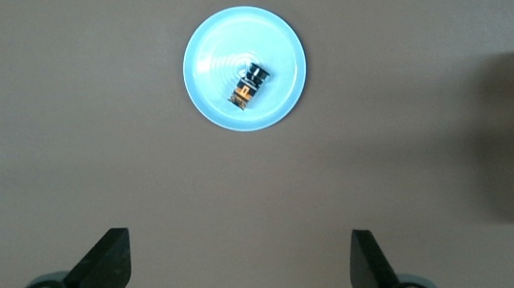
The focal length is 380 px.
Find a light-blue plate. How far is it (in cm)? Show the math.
Location: (240, 36)
Edge pixels: (244, 7), (244, 130)
Size in pixels = 130 - 7 = 123 px
Physical size ~ 18.6 cm
Depth = focal length * physical size / size in pixels = 380 * 18.6 / 123 = 57.5 cm
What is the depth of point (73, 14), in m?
0.597
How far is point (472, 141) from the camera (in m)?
0.559
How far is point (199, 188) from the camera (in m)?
0.604
